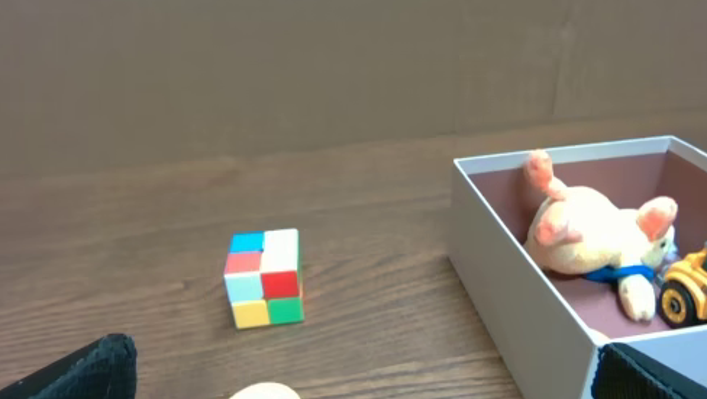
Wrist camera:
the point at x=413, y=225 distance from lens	44.8 cm
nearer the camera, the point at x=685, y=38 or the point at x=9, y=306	The point at x=9, y=306
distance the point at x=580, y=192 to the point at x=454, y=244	10.3 cm
